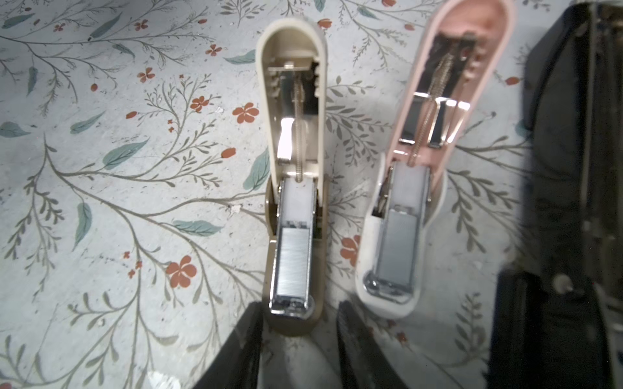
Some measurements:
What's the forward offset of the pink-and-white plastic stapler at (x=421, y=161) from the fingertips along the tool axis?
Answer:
About 2.8cm.
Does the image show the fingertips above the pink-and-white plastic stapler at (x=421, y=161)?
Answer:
No.
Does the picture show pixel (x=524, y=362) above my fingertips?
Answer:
No.
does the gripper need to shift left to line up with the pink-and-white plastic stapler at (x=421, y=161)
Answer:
No.
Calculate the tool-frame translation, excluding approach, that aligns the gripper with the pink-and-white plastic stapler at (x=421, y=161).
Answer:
Right: 5.4cm, up: 5.5cm.
